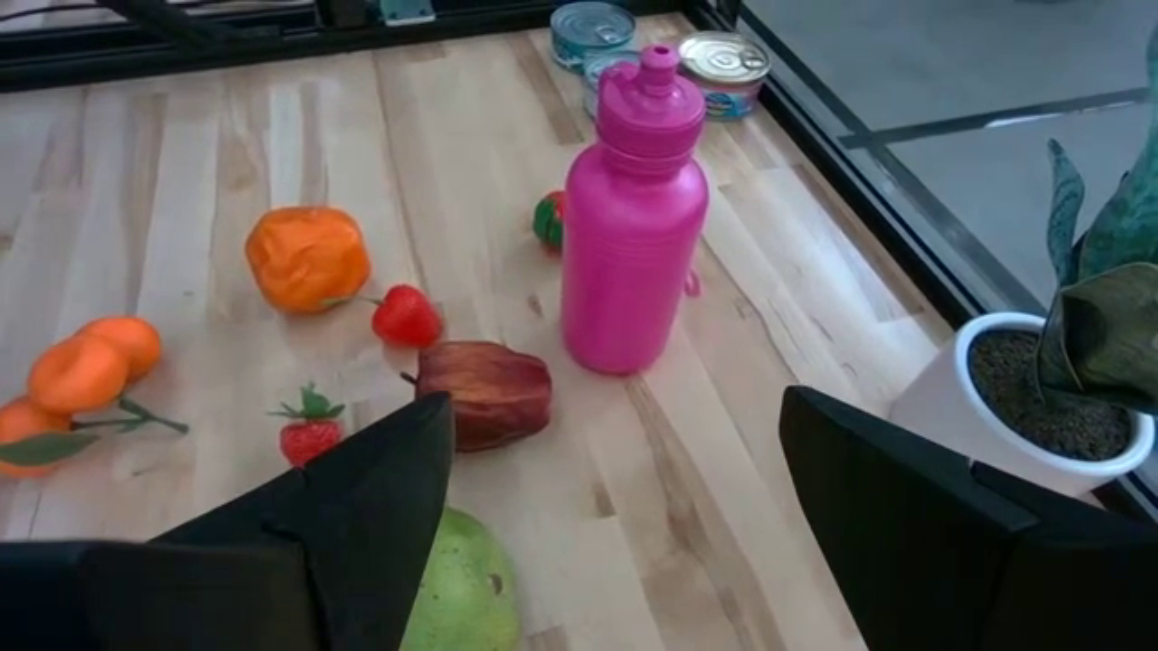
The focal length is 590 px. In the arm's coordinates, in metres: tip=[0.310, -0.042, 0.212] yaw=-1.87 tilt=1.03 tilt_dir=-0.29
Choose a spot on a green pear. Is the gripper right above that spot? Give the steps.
Green pear: pixel (464, 615)
Where the gripper would land: (602, 649)
Offset right in the image ≈ -0.057 m
Offset up in the image ≈ 0.000 m
Image right, in the arm's axes = (cos(yaw), sin(yaw)) = (cos(-1.87), sin(-1.87)) = (-0.295, -0.956)
Image up, in the arm's axes = (-sin(yaw), cos(yaw)) = (0.956, -0.295)
Move = offset right × image right + offset up × image up = -0.057 × (-0.295, -0.956) + 0.000 × (0.956, -0.295) = (0.017, 0.054) m
New position = tip + move = (0.310, -0.042) + (0.017, 0.054) = (0.327, 0.012) m
Distance to move = √(0.017² + 0.054²) = 0.057 m
Lined up (within 0.02 m)? 0.057 ≥ 0.02, so no
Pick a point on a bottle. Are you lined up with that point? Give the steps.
Bottle: pixel (637, 183)
Where the gripper would land: (602, 649)
Offset right in the image ≈ 0.015 m
Offset up in the image ≈ 0.162 m
Image right, in the arm's axes = (cos(yaw), sin(yaw)) = (cos(-1.87), sin(-1.87)) = (-0.295, -0.956)
Image up, in the arm's axes = (-sin(yaw), cos(yaw)) = (0.956, -0.295)
Move = offset right × image right + offset up × image up = 0.015 × (-0.295, -0.956) + 0.162 × (0.956, -0.295) = (0.150, -0.062) m
New position = tip + move = (0.310, -0.042) + (0.150, -0.062) = (0.460, -0.104) m
Distance to move = √(0.150² + (-0.062)²) = 0.162 m
Lined up (within 0.02 m)? 0.162 ≥ 0.02, so no
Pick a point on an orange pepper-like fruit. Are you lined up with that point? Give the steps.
Orange pepper-like fruit: pixel (308, 255)
Where the gripper would land: (602, 649)
Offset right in the image ≈ -0.177 m
Offset up in the image ≈ 0.201 m
Image right, in the arm's axes = (cos(yaw), sin(yaw)) = (cos(-1.87), sin(-1.87)) = (-0.295, -0.956)
Image up, in the arm's axes = (-sin(yaw), cos(yaw)) = (0.956, -0.295)
Move = offset right × image right + offset up × image up = -0.177 × (-0.295, -0.956) + 0.201 × (0.956, -0.295) = (0.244, 0.110) m
New position = tip + move = (0.310, -0.042) + (0.244, 0.110) = (0.554, 0.068) m
Distance to move = √(0.244² + 0.110²) = 0.268 m
Lined up (within 0.02 m)? 0.268 ≥ 0.02, so no
